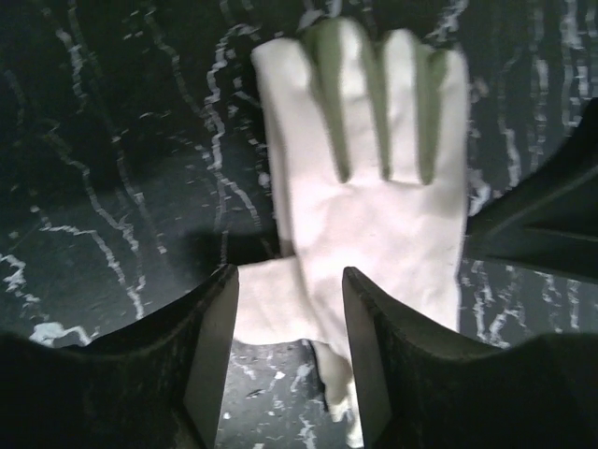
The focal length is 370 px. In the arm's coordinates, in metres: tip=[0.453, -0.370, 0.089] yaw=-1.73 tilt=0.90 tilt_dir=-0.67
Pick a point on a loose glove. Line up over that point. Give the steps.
Loose glove: pixel (364, 215)
Going straight down, the gripper lands at: (227, 247)
Gap right in the picture ≈ 0.079 m
Gap up in the picture ≈ 0.017 m
Picture right, in the arm's axes = (cos(yaw), sin(yaw)) = (cos(-1.73), sin(-1.73)) = (-0.159, -0.987)
Picture up, in the arm's axes = (-sin(yaw), cos(yaw)) = (0.987, -0.159)
Move = gap right · picture right + gap up · picture up = 0.079 · (-0.159, -0.987) + 0.017 · (0.987, -0.159) = (0.004, -0.081) m
Goal = tip + move = (0.453, -0.370) + (0.004, -0.081) = (0.457, -0.451) m
Length of the move = √(0.004² + (-0.081)²) = 0.081 m
Lined up already (within 0.02 m)? 0.081 ≥ 0.02, so no
